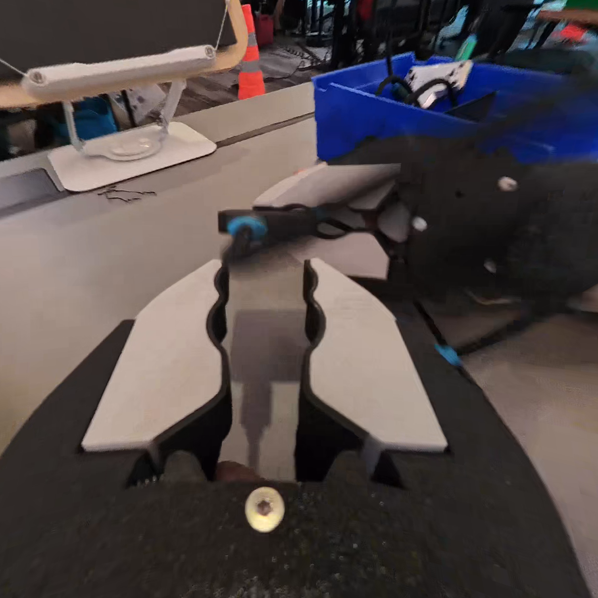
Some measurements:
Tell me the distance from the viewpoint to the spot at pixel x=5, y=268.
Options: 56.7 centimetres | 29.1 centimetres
29.1 centimetres
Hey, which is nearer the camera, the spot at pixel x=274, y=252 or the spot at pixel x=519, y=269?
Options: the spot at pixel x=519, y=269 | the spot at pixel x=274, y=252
the spot at pixel x=519, y=269
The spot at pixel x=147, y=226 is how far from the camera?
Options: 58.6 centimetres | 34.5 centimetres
34.5 centimetres
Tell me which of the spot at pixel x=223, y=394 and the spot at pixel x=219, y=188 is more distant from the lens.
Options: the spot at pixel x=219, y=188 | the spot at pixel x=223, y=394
the spot at pixel x=219, y=188
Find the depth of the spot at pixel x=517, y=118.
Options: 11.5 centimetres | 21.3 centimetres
21.3 centimetres
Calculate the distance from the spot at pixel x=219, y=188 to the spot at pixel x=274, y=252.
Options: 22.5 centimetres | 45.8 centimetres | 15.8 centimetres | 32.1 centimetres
15.8 centimetres
